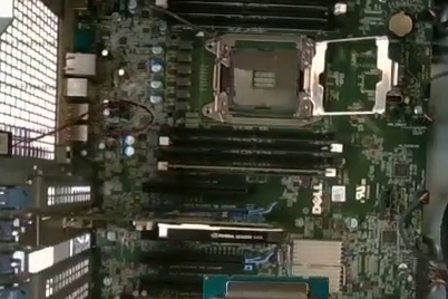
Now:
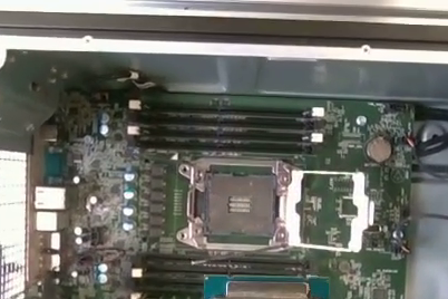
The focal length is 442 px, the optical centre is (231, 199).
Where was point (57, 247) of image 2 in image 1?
[85, 117]
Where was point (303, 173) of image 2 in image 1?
[327, 43]
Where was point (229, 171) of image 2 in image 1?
[254, 46]
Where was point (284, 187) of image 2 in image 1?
[308, 62]
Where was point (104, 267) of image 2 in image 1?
[131, 139]
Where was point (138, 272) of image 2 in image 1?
[166, 140]
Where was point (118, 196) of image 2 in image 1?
[145, 72]
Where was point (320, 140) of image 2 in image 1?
[343, 10]
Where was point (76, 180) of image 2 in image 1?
[104, 53]
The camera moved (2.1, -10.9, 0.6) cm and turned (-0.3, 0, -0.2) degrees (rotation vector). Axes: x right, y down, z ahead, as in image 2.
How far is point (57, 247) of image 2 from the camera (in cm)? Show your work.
Match in image 1: (85, 117)
Lens distortion: small
Corrected for the turn = (85, 117) rotated by (0.3, 0, 0.2) degrees = (85, 114)
Parallax in y = 114 − 247 = -133 px
Pixels from centre = 114 − 199 = -85 px
Depth = (focal length × move down − pixels from centre × move ahead) / parallax = (442 × (-10.9) − (-85) × 0.6) / (-133) = (-4817.8 − (-51)) / (-133) = -4766.8 / (-133) = 35.8 cm
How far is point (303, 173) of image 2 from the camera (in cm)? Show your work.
Match in image 1: (327, 43)
Lens distortion: small
Corrected for the turn = (327, 43) rotated by (0.3, 0, 0.2) degrees = (328, 41)
Parallax in y = 41 − 173 = -132 px
Pixels from centre = 41 − 199 = -158 px
Depth = (focal length × move down − pixels from centre × move ahead) / parallax = (442 × (-10.9) − (-158) × 0.6) / (-132) = (-4817.8 − (-94.8)) / (-132) = -4723 / (-132) = 35.8 cm
